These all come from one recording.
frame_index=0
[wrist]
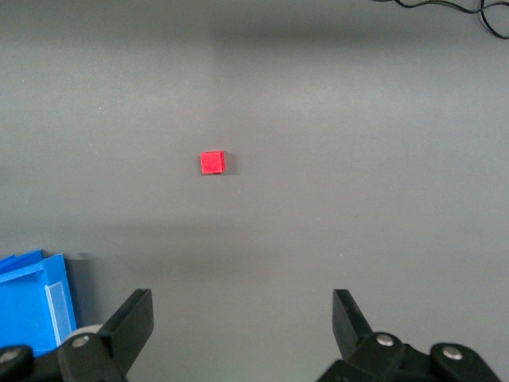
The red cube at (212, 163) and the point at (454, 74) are 0.459 metres apart.
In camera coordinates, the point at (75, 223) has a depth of 0.615 metres.
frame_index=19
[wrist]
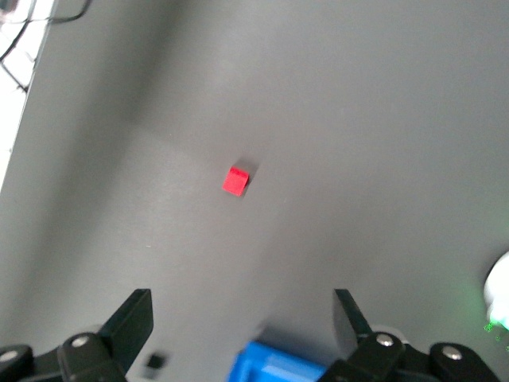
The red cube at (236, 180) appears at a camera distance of 0.563 metres.
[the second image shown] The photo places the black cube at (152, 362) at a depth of 0.714 metres.
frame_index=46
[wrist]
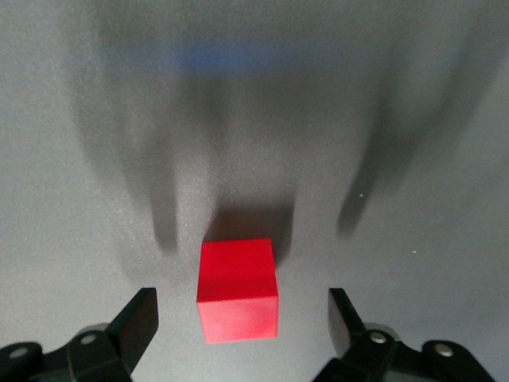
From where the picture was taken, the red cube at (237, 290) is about 0.134 metres away.
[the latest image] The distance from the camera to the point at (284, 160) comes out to 0.138 metres.
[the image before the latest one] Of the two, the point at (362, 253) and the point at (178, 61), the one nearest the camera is the point at (178, 61).
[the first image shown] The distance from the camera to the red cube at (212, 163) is 0.561 metres.
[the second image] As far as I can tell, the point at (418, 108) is 0.534 metres from the camera.
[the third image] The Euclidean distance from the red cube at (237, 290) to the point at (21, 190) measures 0.107 metres.
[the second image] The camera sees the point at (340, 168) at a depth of 0.570 metres.
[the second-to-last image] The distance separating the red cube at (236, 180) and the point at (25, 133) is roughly 0.409 metres.
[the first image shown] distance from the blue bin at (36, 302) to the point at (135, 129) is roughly 0.421 metres
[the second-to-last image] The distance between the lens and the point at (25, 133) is 0.575 metres.
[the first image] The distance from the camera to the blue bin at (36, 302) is 0.633 metres.
